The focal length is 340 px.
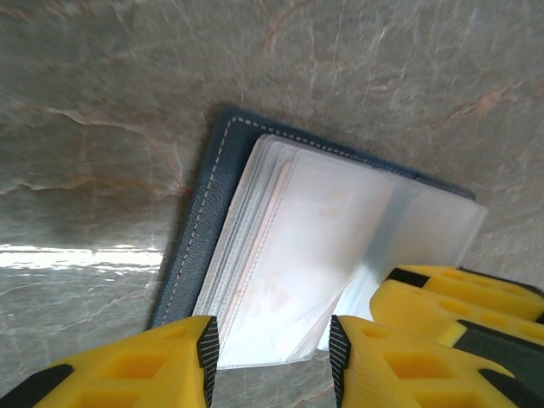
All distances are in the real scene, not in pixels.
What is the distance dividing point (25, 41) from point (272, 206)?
3.28 inches

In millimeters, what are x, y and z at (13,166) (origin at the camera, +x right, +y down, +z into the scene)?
(-68, -10, 88)

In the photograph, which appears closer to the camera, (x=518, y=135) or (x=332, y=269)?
(x=332, y=269)

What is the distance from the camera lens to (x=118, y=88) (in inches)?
3.61

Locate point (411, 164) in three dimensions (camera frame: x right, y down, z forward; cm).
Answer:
(6.6, -1.9, 16.1)

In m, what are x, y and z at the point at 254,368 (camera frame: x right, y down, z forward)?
(-0.009, 0.083, 0.169)

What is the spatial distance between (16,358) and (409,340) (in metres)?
0.12

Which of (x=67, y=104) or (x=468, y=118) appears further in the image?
(x=468, y=118)

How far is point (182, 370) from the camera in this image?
0.203 feet

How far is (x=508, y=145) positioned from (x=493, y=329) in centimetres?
12.8

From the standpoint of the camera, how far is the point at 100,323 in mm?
119

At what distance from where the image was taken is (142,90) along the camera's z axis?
0.10m

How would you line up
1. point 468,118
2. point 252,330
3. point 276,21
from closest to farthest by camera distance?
1. point 276,21
2. point 252,330
3. point 468,118

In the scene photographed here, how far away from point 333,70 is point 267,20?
0.03 m

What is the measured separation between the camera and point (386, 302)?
13.8cm

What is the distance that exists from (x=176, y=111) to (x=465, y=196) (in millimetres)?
170

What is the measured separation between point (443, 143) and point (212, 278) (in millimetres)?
127

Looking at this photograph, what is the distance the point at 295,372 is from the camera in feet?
0.62

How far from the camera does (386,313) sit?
0.447ft

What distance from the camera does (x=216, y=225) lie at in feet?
0.41

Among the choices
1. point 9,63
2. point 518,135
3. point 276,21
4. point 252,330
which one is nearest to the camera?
point 9,63

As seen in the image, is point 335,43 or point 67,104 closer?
point 67,104

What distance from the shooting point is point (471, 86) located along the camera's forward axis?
15.9 centimetres
